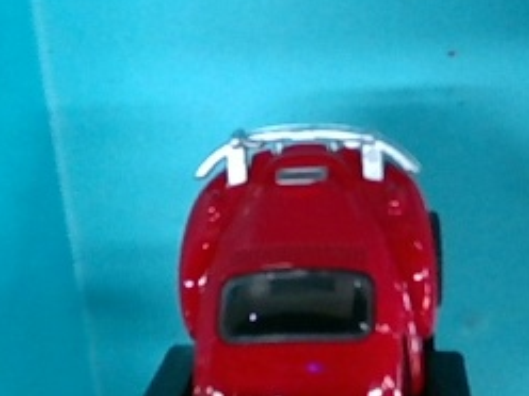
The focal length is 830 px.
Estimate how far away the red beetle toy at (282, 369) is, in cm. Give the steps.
True span ~ 3.8 cm
Opposite edges: (193, 369), (425, 369)
Span in pixels = 425 - 193 = 232 px
Depth = focal length * true span / span in pixels = 830 * 3.8 / 232 = 13.6 cm
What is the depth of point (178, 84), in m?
0.214
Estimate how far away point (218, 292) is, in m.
0.133
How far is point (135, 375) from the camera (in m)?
0.237
